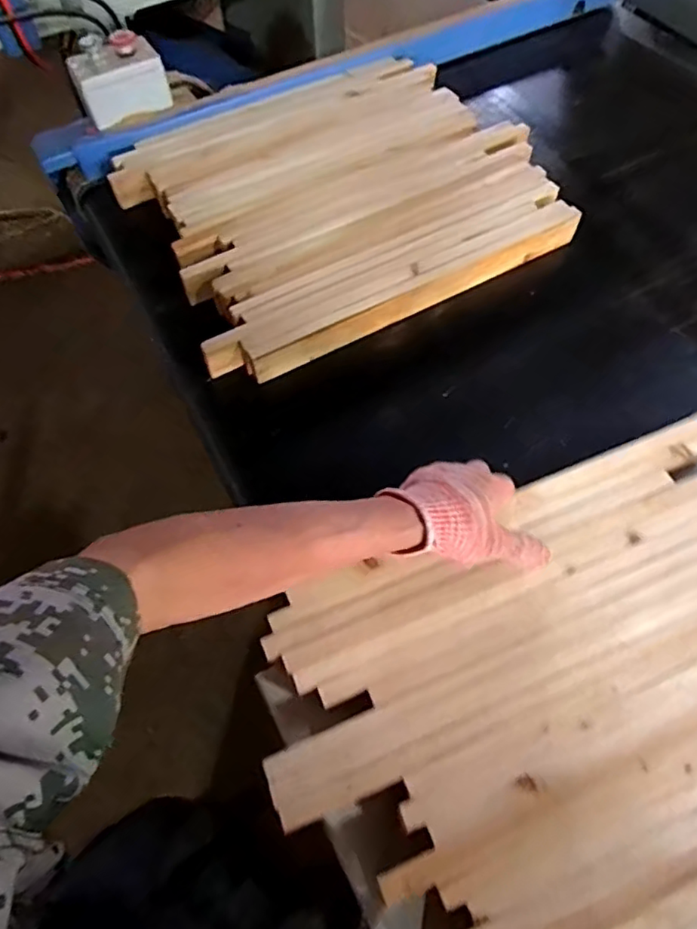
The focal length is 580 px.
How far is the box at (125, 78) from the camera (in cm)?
89.0
